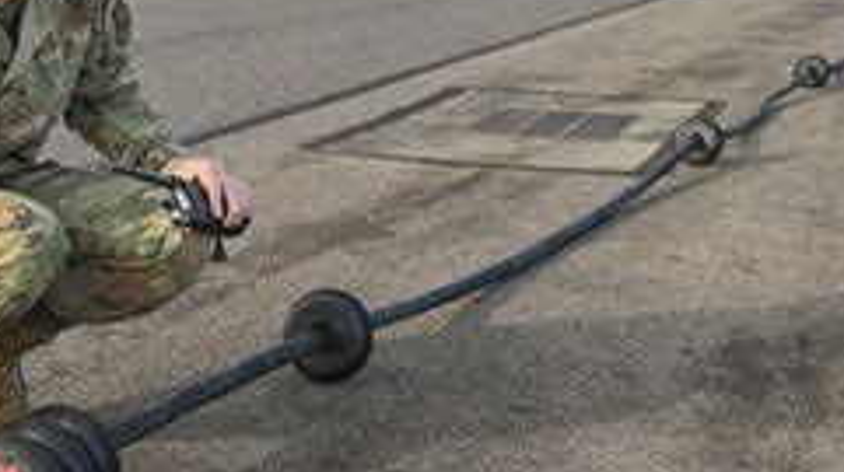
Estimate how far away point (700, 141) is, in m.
5.926
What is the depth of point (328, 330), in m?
3.195
